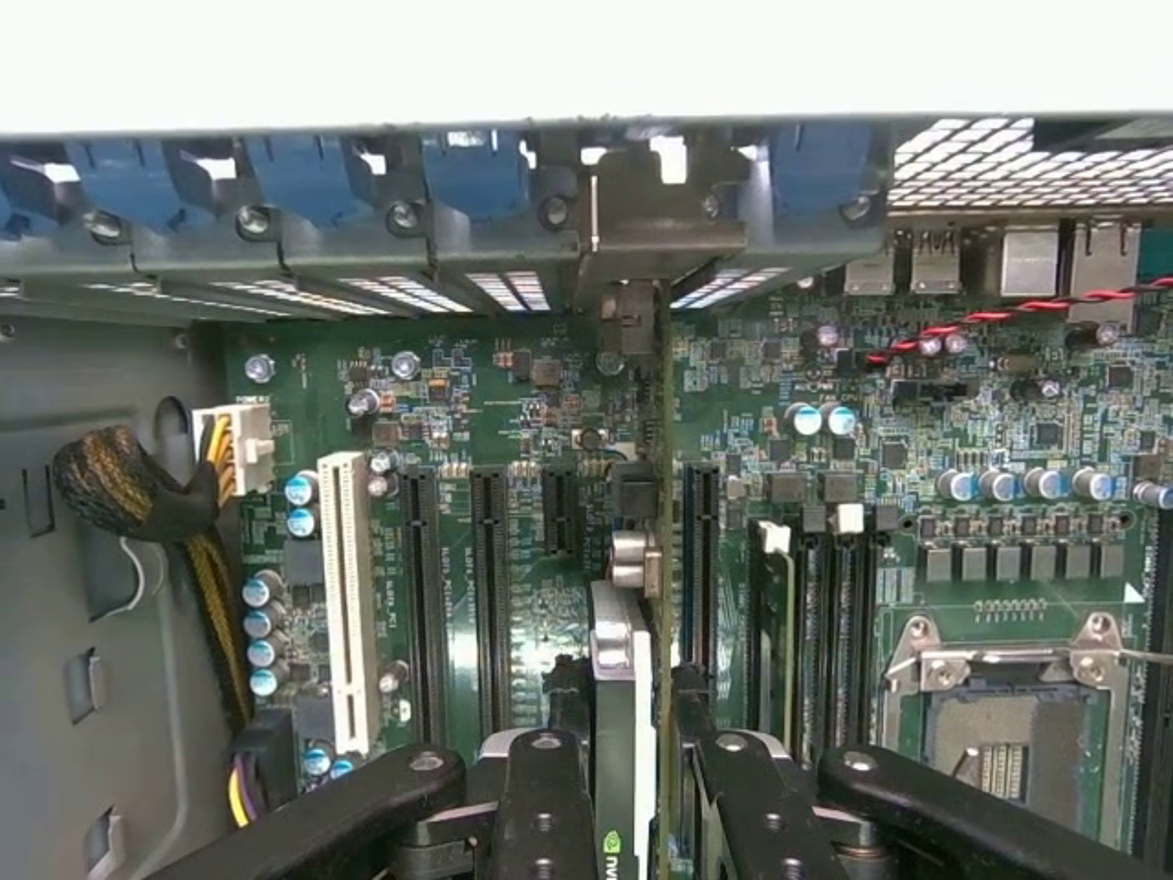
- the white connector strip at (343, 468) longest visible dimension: 8.7 centimetres
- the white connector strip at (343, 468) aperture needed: 1.2 centimetres
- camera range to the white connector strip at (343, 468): 19.6 centimetres
